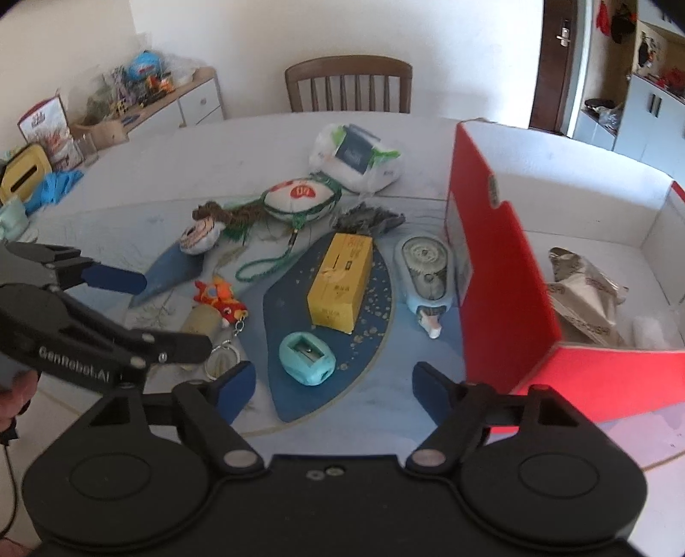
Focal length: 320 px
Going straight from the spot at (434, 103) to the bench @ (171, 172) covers 1041 millimeters.
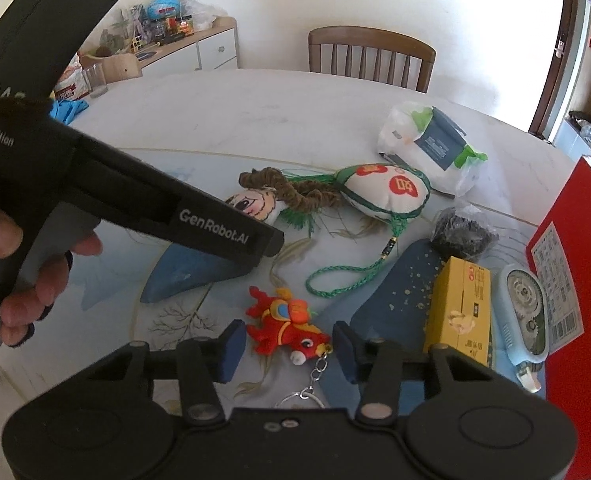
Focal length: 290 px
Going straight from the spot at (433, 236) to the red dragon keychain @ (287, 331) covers 128 millimeters.
